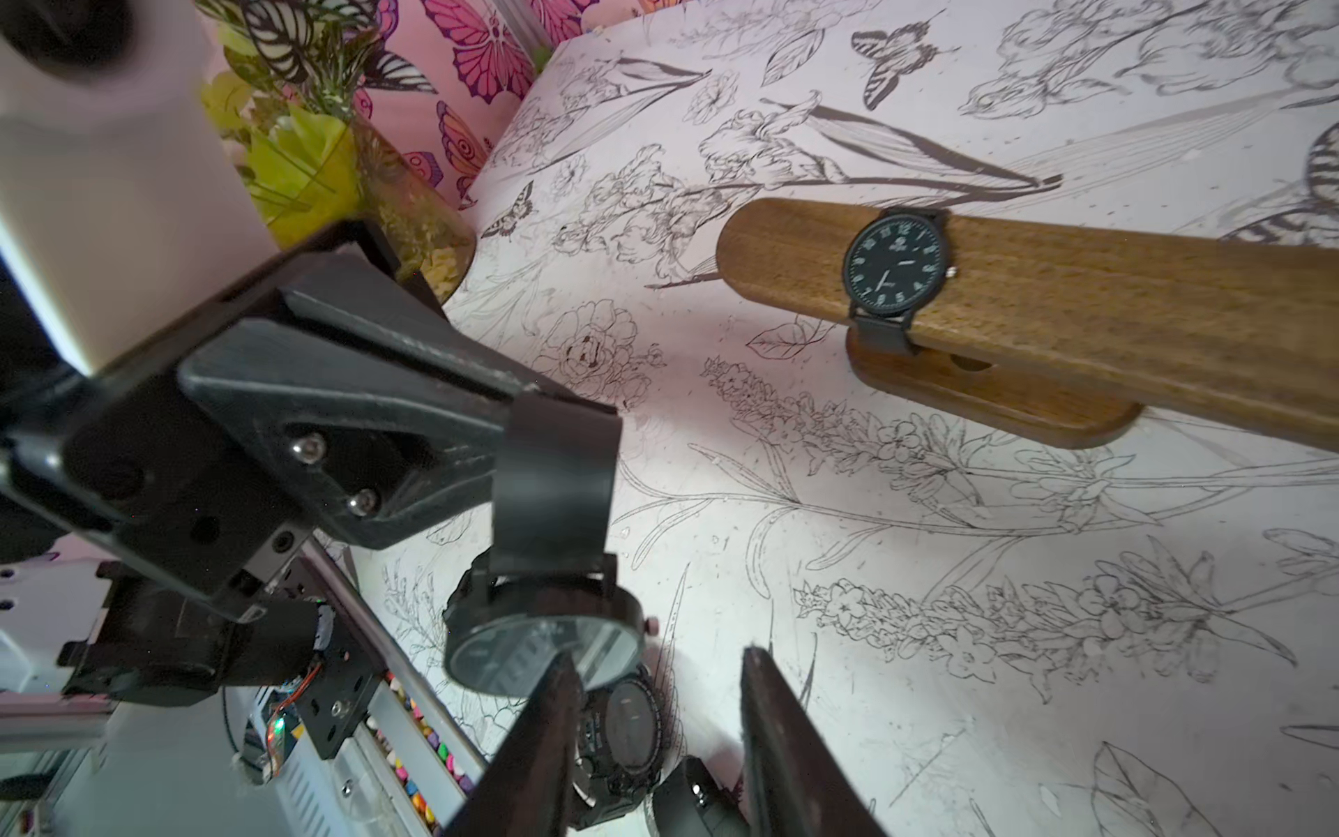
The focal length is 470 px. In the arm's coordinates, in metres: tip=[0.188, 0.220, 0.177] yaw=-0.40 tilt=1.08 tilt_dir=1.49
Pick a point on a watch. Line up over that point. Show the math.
Watch: pixel (536, 630)
Where the gripper would land: (837, 697)
Error right in the picture: about -0.010 m
Error up in the picture: about 0.006 m
Picture right, in the arm's axes = (cos(yaw), sin(yaw)) = (cos(-0.40), sin(-0.40)) = (0.921, -0.389)
Picture up, in the arm's axes = (-sin(yaw), cos(yaw)) = (0.389, 0.921)
Move = error right * picture right + error up * picture up = -0.010 * (0.921, -0.389) + 0.006 * (0.389, 0.921) = (-0.007, 0.009) m
Target = tip + move = (0.188, 0.220) + (-0.007, 0.009) = (0.181, 0.229) m
Distance to move = sqrt((-0.007)^2 + 0.009^2) = 0.011 m
Lined up before moving (within 0.02 m)? 0.011 < 0.02, so yes
